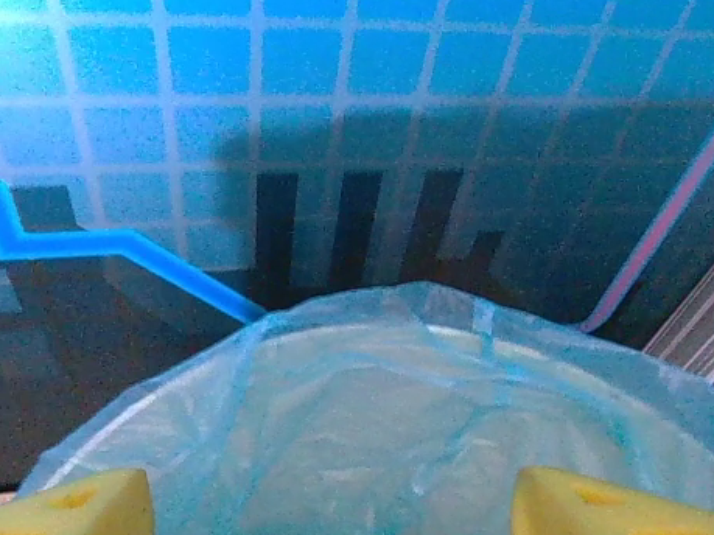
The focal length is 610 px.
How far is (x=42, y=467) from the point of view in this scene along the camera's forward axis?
0.174m

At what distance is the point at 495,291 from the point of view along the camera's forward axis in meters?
0.396

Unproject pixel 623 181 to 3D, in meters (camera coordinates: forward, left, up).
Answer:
(0.344, -0.147, 0.048)

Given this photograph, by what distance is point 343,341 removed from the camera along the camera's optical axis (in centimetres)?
22.2

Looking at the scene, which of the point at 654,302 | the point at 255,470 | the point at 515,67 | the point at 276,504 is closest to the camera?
the point at 255,470

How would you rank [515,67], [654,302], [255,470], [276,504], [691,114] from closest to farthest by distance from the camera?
[255,470]
[276,504]
[515,67]
[691,114]
[654,302]

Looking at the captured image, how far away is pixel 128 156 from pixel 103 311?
0.110 metres

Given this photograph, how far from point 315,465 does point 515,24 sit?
203 mm

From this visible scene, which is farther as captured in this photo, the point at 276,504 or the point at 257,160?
the point at 257,160

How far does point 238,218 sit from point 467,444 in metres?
0.155

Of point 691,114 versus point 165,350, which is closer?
point 691,114

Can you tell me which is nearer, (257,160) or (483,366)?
(483,366)

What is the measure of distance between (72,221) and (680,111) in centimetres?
30.8

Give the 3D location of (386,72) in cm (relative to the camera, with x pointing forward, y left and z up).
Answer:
(26.6, -1.3, 8.5)

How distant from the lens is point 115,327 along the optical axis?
35.0cm

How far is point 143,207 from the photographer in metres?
0.293

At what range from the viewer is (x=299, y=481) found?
25.0 centimetres

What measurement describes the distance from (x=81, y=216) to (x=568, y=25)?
0.786 feet

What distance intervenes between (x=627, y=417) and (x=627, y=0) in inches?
6.81

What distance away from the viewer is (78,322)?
0.341 metres

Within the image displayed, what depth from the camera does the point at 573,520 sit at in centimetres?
7.5

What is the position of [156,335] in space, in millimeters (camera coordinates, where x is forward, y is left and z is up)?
(361, 121, -41)

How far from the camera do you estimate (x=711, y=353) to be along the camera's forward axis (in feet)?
1.453
